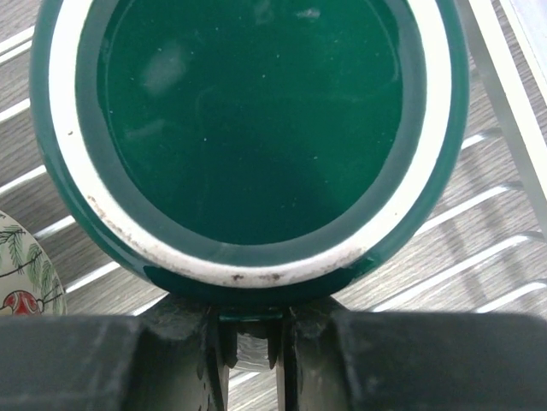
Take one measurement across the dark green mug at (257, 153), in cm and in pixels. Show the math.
Real span ≈ 9.2 cm
Opposite edges: (43, 153), (457, 153)
Span in the image = 457 − 43 = 414 px
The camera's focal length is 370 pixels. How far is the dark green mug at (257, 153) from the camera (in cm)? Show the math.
Distance = focal length × real span / span in the image = 370 × 9.2 / 414 = 8.2 cm
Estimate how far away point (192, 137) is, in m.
0.085
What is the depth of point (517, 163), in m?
0.139
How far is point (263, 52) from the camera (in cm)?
8.4
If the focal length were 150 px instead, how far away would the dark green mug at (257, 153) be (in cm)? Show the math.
Distance = focal length × real span / span in the image = 150 × 9.2 / 414 = 3.3 cm
